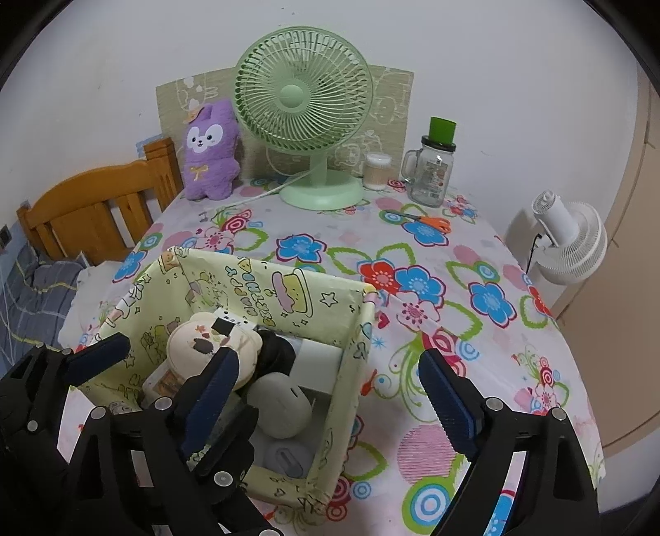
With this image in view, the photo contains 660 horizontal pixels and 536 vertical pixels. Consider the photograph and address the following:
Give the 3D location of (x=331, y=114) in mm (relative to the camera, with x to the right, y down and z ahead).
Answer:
(5, -234, 300)

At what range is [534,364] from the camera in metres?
0.225

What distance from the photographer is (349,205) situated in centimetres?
45.8

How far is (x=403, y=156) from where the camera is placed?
21.13 inches

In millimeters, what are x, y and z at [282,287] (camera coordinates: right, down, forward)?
(-35, 4, 196)

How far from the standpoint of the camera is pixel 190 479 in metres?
0.040

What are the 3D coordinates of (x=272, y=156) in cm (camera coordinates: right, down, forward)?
(-13.0, -29.4, 53.1)

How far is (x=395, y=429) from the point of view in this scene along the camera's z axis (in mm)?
191

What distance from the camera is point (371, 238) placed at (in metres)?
0.389

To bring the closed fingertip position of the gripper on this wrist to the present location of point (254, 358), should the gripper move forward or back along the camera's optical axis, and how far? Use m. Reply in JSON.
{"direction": "forward", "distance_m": 0.057}

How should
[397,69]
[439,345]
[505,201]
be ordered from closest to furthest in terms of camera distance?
1. [439,345]
2. [397,69]
3. [505,201]

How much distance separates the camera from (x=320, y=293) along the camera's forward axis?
0.618ft

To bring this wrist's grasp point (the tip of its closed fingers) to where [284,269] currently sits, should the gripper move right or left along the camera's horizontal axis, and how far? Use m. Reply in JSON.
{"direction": "left", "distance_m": 0.034}

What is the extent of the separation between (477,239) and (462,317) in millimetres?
208

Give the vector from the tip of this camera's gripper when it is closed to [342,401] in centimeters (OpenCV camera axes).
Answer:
(0.7, 3.0, 0.1)

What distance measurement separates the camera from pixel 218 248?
0.361 meters

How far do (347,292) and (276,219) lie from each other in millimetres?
285

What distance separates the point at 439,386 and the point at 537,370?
0.262 meters

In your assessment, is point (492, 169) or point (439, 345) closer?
point (439, 345)

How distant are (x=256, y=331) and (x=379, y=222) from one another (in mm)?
293

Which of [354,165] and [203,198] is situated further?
[354,165]

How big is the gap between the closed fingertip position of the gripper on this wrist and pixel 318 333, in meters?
0.086

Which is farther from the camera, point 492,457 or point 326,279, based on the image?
point 326,279

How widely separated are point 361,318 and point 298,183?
394mm

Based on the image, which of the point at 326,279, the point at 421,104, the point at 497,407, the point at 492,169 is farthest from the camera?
the point at 492,169

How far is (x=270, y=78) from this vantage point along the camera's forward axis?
0.262 metres

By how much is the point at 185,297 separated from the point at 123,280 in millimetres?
198
